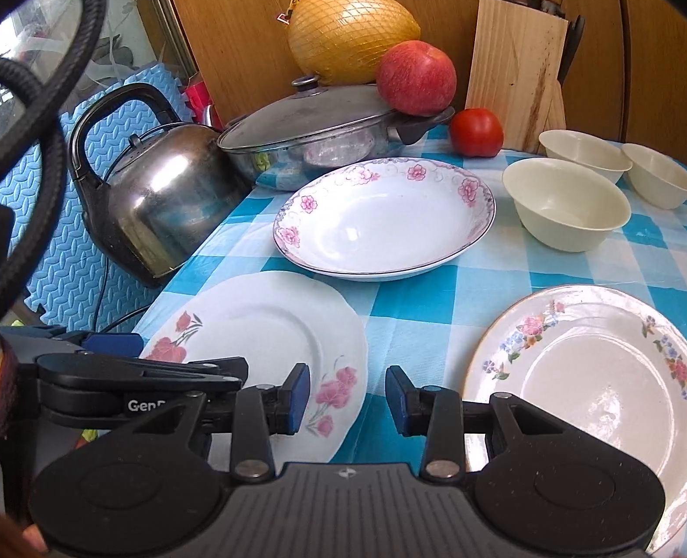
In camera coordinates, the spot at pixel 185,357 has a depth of 22.1 cm.
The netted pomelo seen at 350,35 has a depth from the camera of 30.3 cm.
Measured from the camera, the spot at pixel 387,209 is 31.2 cm away.
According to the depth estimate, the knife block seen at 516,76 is 31.0 cm from the camera.
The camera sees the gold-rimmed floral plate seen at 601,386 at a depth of 13.3 cm.
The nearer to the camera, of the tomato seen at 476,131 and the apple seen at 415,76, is the apple.
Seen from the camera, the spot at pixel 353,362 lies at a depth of 18.0 cm.
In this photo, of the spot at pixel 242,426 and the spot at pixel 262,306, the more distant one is the spot at pixel 262,306.
